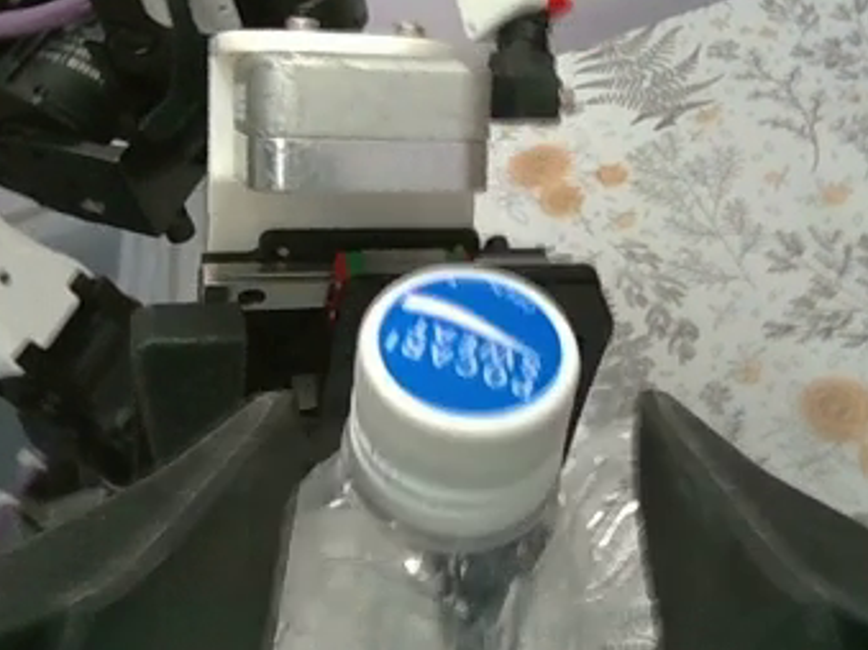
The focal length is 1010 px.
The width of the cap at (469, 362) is 0.028 m.
